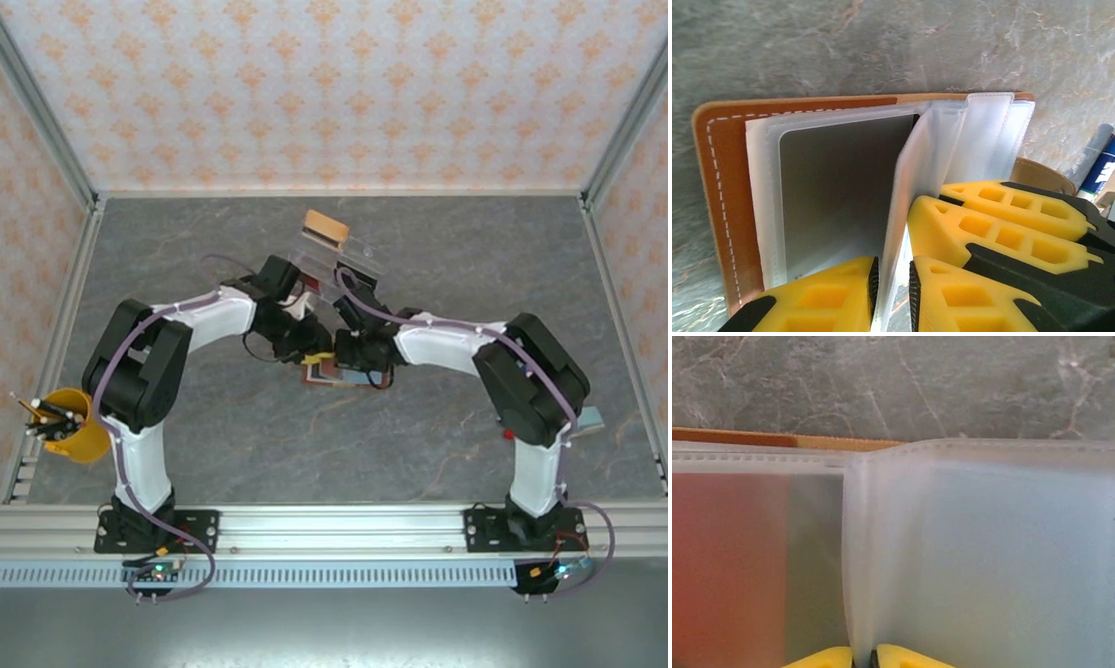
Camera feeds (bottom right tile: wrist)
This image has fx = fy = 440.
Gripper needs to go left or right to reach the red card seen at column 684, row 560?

left

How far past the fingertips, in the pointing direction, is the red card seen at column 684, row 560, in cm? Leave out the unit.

1.2

